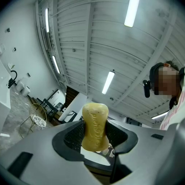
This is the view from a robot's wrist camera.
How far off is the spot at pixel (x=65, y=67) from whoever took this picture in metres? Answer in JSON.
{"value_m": 2.95}
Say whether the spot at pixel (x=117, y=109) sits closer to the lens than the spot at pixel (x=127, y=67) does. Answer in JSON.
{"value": false}
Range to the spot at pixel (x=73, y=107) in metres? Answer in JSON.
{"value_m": 3.42}
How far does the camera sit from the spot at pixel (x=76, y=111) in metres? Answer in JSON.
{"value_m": 3.51}
